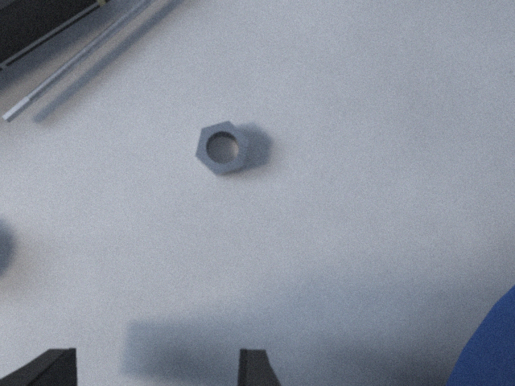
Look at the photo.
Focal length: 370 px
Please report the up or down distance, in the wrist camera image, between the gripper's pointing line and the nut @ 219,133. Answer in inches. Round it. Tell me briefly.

Looks like 3 inches up.

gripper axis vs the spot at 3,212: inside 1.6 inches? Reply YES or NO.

NO

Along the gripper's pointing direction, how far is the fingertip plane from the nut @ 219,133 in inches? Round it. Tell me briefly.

I'd say 1 inch.

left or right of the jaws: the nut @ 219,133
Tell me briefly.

Looks like right.

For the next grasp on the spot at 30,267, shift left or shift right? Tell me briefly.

Left.

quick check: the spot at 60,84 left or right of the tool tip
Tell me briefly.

It's left for the spot at 60,84.

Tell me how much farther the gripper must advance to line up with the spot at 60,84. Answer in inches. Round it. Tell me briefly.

Estimated 1 inch.

